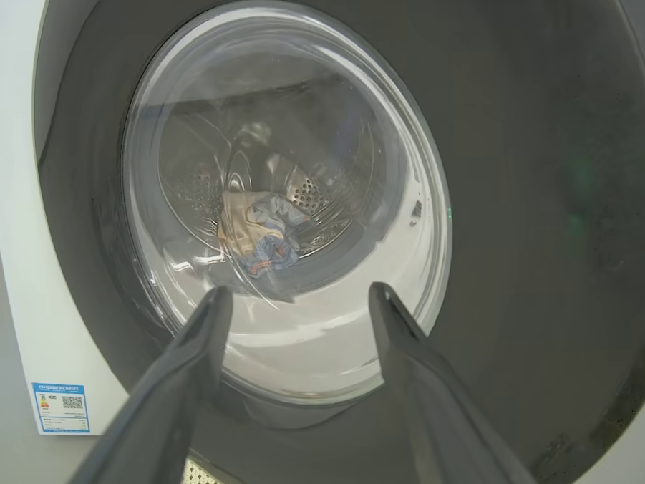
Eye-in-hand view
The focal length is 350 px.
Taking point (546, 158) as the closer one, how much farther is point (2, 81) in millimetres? 126
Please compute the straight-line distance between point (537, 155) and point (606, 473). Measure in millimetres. 845
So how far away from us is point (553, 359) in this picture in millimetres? 166
